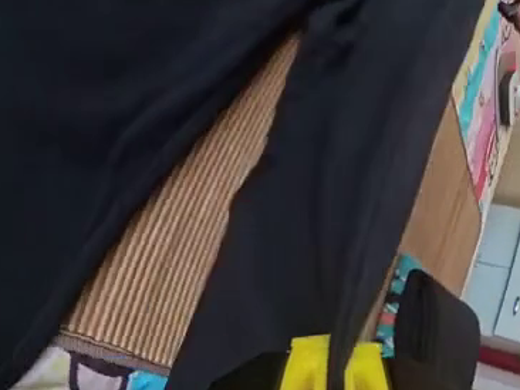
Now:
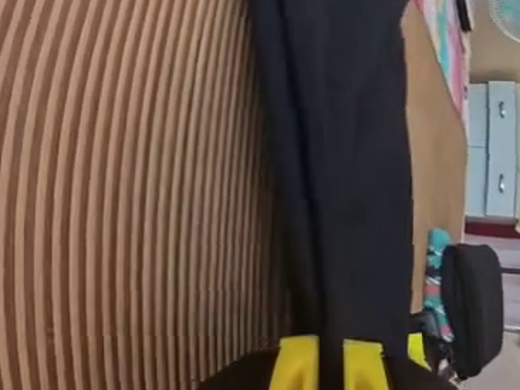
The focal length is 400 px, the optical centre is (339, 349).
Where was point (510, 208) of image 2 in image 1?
out of view
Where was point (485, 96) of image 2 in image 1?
[519, 220]
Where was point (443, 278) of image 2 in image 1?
[402, 309]
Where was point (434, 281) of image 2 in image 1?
[391, 308]
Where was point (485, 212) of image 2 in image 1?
[493, 332]
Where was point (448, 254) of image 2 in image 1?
[413, 280]
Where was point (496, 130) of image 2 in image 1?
out of view
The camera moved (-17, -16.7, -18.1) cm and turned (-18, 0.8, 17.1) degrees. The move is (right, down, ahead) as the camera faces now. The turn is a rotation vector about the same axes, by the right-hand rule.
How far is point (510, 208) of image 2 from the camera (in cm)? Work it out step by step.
Match in image 1: out of view, so can't triangulate
Depth by eye ≈ 199.2 cm
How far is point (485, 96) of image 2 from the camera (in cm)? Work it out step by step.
Match in image 1: (519, 220)
Lens distortion: too large to triangulate
Depth by eye ≈ 191.7 cm
